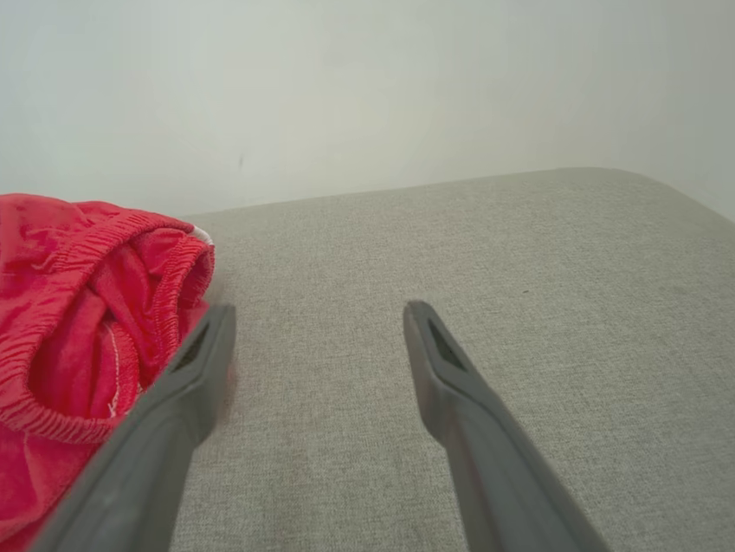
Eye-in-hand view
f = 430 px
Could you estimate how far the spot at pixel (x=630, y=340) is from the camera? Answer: 0.236 metres
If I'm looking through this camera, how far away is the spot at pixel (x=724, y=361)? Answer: 0.222 metres
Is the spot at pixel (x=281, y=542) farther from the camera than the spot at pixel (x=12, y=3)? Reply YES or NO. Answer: NO
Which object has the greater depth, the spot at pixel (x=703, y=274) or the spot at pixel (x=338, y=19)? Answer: The spot at pixel (x=338, y=19)
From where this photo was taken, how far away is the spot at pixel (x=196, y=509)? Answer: 0.170 metres
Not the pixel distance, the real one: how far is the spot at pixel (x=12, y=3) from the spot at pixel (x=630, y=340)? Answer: 0.657 metres
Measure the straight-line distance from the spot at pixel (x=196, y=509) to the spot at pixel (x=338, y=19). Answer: 0.489 metres
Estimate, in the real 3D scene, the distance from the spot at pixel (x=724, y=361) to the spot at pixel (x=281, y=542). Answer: 0.229 metres
